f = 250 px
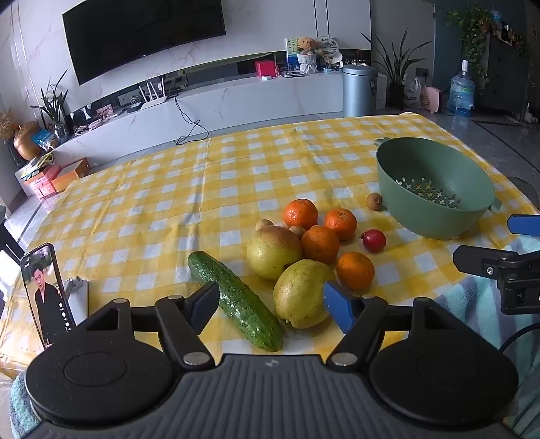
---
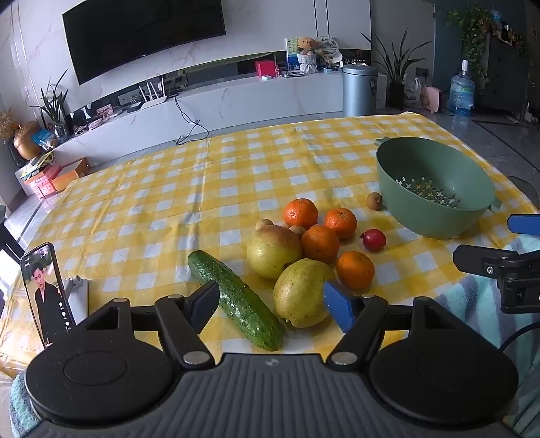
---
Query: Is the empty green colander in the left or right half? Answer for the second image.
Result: Right
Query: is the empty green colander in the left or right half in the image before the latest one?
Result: Right
